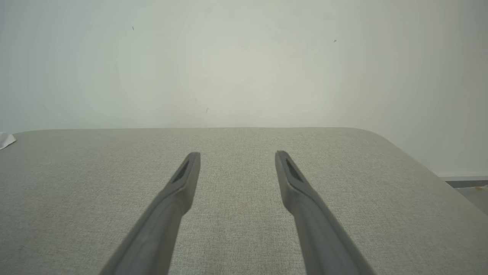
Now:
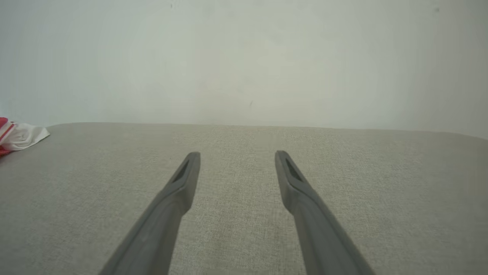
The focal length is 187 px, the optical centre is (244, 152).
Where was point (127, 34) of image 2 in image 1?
[90, 49]
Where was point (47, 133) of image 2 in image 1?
[13, 139]
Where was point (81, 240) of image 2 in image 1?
[71, 204]
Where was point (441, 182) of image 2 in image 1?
[321, 154]
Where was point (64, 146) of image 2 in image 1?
[37, 147]
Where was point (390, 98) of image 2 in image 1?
[310, 104]
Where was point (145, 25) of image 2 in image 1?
[108, 42]
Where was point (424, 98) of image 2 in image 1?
[334, 103]
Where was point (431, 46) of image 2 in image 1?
[334, 65]
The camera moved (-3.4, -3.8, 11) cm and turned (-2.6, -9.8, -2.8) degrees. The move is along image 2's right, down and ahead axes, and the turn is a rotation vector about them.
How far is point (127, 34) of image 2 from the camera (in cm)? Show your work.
In image 1: (90, 49)
Lens distortion: too large to triangulate
Depth by eye: about 50.2 cm
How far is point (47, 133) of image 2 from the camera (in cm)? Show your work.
In image 1: (13, 139)
Lens distortion: too large to triangulate
Depth by eye: about 42.3 cm
